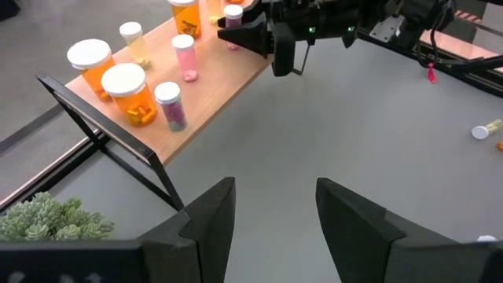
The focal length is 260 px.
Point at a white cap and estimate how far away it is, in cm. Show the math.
Location: (122, 79)
Opposite edges: (101, 79), (145, 79)
Apparent span = 145 − 101 = 44 px
Real span ≈ 4.5 cm
Distance = focal length × real span / apparent span = 260 × 4.5 / 44 = 26.6 cm
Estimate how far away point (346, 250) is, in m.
0.080
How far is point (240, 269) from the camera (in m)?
0.371
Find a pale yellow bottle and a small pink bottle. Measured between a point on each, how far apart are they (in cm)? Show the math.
Pale yellow bottle: at (130, 30), depth ≈ 32.4 cm
Small pink bottle: at (182, 42), depth ≈ 31.6 cm
Difference across the image ≈ 7.3 cm
Depth difference = 32.4 − 31.6 = 0.8 cm
Straight-line distance = √(difference across the image² + depth difference²) = √(7.3² + 0.8²) = 7.3 cm
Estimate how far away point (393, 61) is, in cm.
62.7
